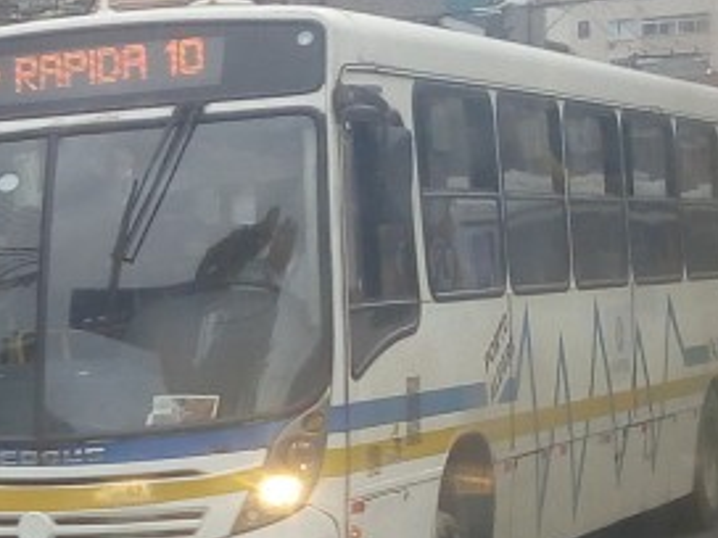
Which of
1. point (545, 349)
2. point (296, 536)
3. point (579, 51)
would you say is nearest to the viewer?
point (296, 536)

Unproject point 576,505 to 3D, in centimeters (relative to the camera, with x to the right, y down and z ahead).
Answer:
(125, 136, 1307)

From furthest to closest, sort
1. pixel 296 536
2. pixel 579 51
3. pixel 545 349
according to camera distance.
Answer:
pixel 579 51, pixel 545 349, pixel 296 536

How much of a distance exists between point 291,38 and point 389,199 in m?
0.88

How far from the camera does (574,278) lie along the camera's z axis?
13.0 meters

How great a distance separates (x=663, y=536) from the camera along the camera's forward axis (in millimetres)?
15962

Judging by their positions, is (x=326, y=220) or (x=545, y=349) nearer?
(x=326, y=220)

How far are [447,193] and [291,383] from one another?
2018 mm

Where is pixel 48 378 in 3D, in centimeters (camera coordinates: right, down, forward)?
(-132, 47, 955)

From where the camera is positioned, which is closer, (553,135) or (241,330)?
(241,330)

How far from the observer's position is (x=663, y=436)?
14.8 meters

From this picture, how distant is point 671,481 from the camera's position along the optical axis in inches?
594

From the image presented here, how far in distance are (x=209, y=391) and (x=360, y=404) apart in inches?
29.7

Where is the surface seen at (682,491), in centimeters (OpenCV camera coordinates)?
(218, 151, 1541)

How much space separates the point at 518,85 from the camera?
40.5 ft

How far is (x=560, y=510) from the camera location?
41.9 ft

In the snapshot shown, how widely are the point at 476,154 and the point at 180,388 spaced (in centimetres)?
282

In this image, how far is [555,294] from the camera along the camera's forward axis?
12664 millimetres

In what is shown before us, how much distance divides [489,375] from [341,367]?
1972 mm

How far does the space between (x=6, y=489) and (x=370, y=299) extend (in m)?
1.84

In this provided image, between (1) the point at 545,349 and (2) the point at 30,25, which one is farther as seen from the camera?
(1) the point at 545,349

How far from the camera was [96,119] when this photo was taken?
9.99 m

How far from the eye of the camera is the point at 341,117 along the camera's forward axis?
9.94 meters
